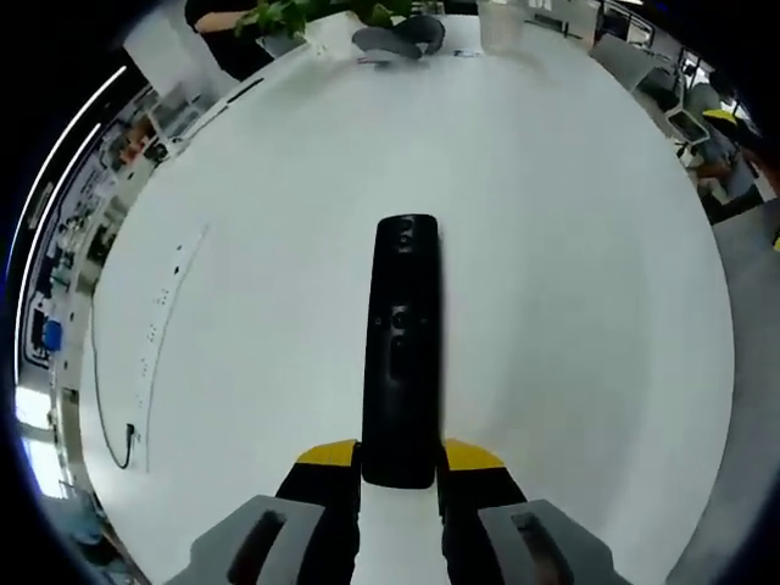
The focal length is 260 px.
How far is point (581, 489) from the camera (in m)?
0.099
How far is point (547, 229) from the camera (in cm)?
14.9
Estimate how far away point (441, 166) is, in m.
0.176
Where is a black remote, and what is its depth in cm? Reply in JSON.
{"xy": [401, 349], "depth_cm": 11.9}
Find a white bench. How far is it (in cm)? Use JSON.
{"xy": [585, 280], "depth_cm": 13.5}
